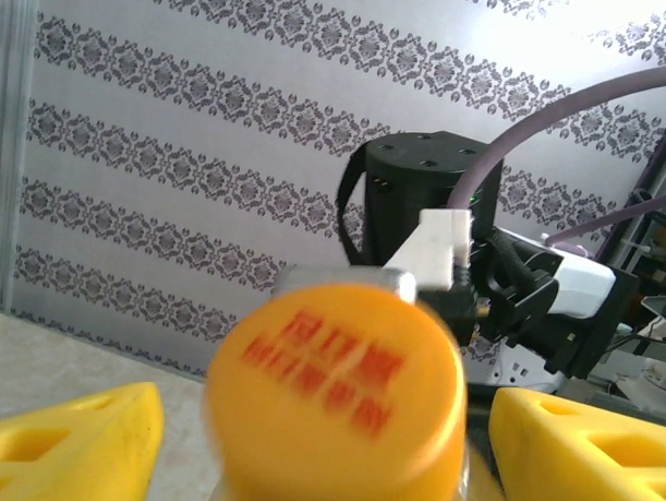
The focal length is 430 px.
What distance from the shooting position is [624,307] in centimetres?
42.2

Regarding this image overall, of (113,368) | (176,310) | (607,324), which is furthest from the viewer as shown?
(176,310)

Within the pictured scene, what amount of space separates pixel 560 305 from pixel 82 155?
2.434ft

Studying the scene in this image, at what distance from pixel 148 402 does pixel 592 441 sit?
8.0 centimetres

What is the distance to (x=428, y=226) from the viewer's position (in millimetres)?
185

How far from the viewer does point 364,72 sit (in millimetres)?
650

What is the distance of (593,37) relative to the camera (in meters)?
0.622

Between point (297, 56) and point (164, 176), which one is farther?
point (164, 176)

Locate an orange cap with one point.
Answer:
(337, 405)

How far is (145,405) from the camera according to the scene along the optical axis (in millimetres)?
83

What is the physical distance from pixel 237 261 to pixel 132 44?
38.3 centimetres

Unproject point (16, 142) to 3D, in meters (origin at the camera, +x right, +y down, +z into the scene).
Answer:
(-0.535, -0.183, 0.706)

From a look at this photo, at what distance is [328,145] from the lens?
0.686 metres

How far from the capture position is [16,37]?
0.647 meters

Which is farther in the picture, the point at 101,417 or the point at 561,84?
the point at 561,84

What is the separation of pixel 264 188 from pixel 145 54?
10.91 inches

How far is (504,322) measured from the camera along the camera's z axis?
252 mm

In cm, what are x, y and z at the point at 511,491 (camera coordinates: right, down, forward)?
(3.5, 4.7, 8.4)
